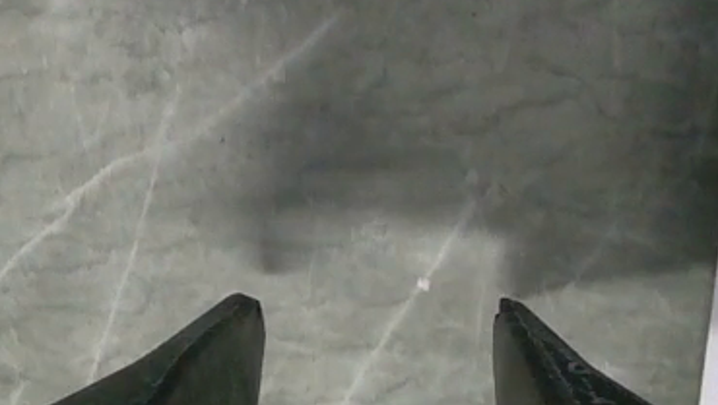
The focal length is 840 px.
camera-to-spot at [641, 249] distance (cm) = 14.6
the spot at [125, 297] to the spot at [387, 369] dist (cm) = 5.5
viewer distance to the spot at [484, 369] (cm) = 16.7
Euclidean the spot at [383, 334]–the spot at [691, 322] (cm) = 5.9
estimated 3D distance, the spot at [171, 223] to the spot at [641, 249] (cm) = 8.6
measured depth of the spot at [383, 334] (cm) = 16.6
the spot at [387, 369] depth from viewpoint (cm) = 17.1
